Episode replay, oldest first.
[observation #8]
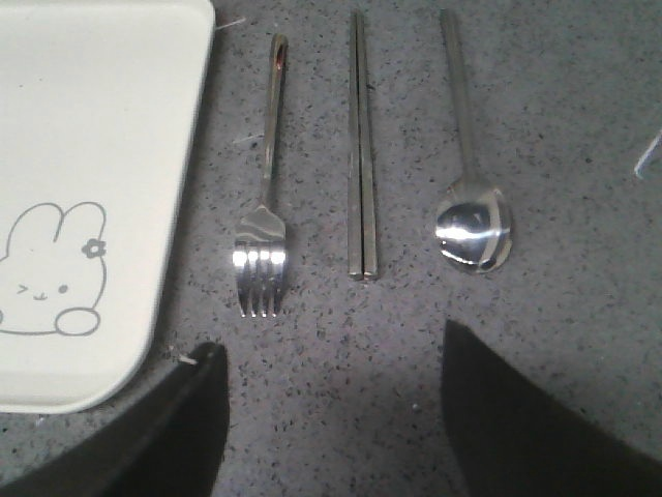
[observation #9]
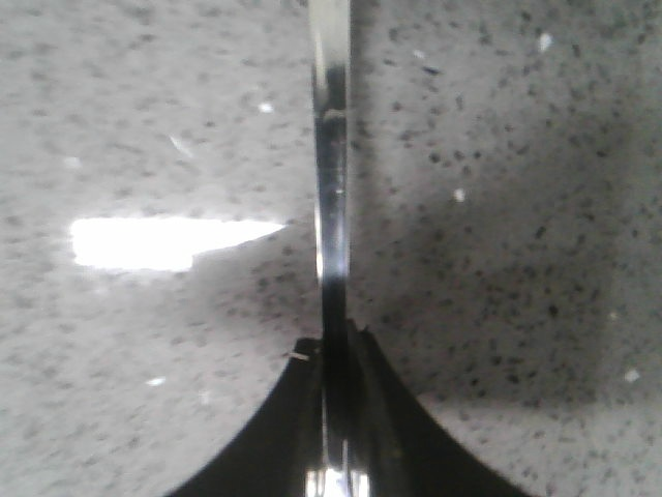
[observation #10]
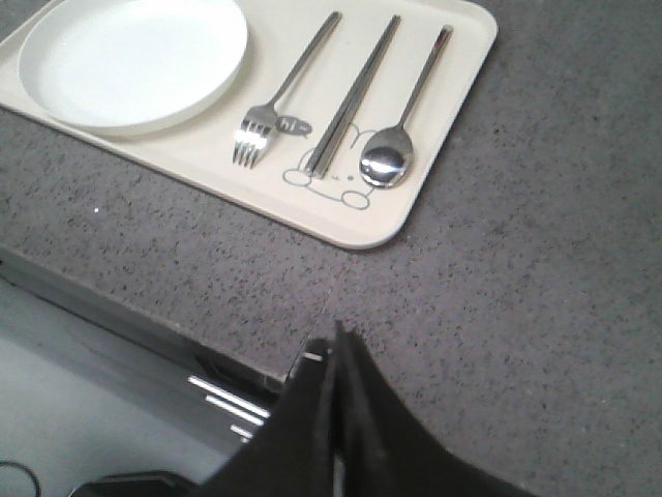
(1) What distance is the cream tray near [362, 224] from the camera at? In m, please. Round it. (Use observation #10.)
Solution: 0.35 meters.
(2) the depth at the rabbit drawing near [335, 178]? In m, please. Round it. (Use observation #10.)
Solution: 0.37 meters.
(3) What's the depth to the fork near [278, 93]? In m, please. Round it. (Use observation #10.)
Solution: 0.41 meters.
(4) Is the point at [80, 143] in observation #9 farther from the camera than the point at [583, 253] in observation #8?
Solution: No.
